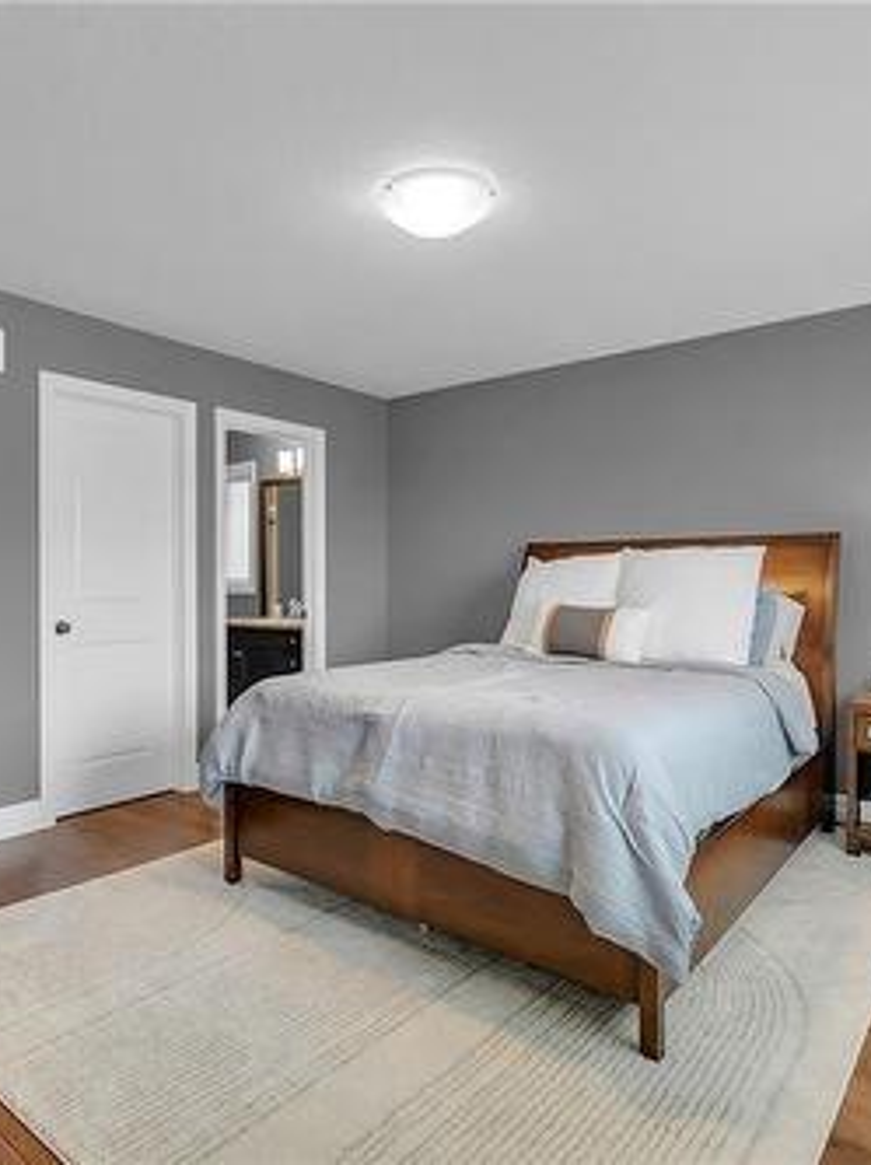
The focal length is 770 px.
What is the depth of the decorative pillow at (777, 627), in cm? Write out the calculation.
Edges: (776, 589), (762, 667)
Actual span ≈ 35.0 cm
Span in the image = sqrt((776 - 762)^2 + (667 - 589)^2) = 79 px
Distance = focal length * actual span / span in the image = 770 * 35.0 / 79 = 341.1 cm
